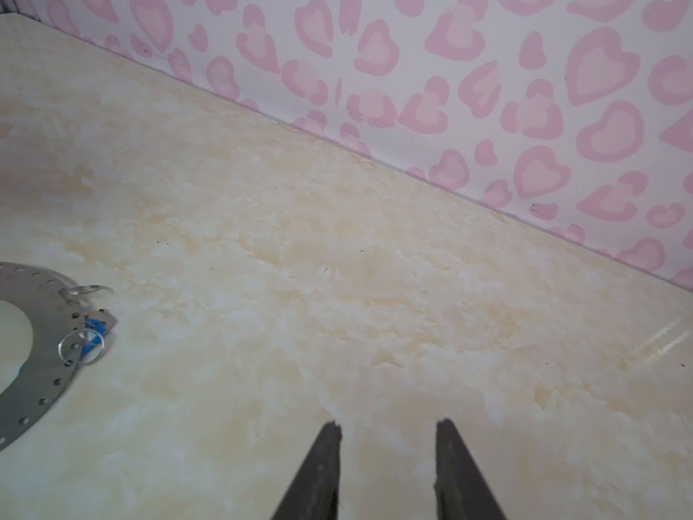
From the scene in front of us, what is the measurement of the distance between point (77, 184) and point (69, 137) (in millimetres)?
84

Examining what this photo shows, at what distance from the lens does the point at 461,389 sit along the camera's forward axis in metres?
0.276

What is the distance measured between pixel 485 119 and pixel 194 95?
41.9 centimetres

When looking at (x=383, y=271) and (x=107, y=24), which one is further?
(x=107, y=24)

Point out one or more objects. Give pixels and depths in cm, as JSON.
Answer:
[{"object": "blue-headed key", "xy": [93, 332], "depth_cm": 26.9}]

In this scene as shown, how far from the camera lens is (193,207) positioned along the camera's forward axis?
36.7 centimetres

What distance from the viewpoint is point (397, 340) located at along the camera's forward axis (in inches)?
11.75

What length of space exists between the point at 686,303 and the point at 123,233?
2.138 ft

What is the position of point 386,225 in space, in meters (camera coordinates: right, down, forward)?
(0.050, -0.039, 0.398)

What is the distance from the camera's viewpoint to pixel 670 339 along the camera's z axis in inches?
13.70

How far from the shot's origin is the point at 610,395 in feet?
0.955

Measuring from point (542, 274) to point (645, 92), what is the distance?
223 mm

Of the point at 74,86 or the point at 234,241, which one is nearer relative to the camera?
the point at 234,241

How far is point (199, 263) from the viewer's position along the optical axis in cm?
32.2

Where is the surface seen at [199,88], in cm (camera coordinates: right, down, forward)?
(-23.6, -26.3, 57.9)

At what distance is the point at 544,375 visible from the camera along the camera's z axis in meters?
0.295

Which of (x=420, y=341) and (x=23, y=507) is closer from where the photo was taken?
(x=23, y=507)

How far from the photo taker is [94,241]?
0.322 meters
